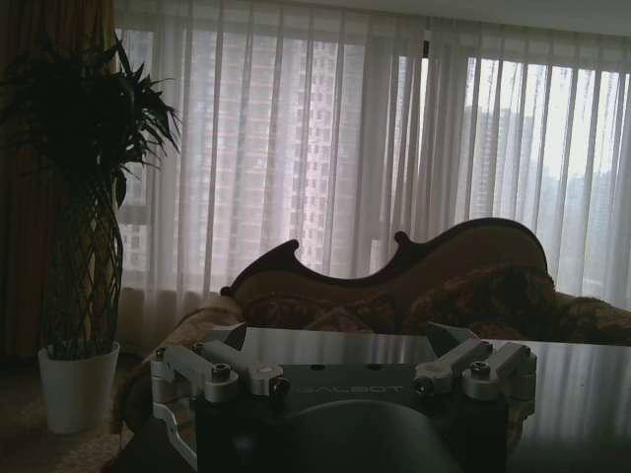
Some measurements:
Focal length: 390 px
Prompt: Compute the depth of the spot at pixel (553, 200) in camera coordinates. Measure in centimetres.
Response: 266.0

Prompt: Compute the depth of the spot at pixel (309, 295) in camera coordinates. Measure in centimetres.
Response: 185.3

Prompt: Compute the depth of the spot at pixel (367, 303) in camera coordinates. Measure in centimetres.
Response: 179.4

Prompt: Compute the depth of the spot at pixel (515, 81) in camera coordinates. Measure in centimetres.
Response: 260.6

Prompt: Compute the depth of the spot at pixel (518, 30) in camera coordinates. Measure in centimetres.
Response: 258.2

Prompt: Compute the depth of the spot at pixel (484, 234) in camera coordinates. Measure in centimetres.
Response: 197.1

